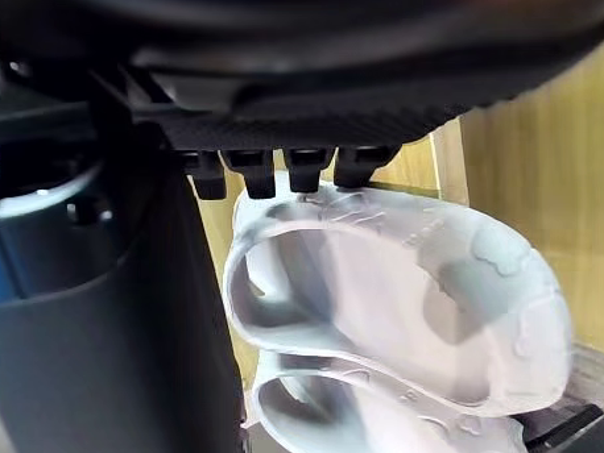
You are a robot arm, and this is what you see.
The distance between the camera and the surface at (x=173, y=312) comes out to 2 in.
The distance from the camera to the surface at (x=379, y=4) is 2 in.
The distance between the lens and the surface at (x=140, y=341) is 2 in.
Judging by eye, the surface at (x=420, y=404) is 6 in from the camera.
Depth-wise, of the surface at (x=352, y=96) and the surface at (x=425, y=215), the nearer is the surface at (x=352, y=96).
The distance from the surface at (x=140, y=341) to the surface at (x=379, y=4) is 2 in.
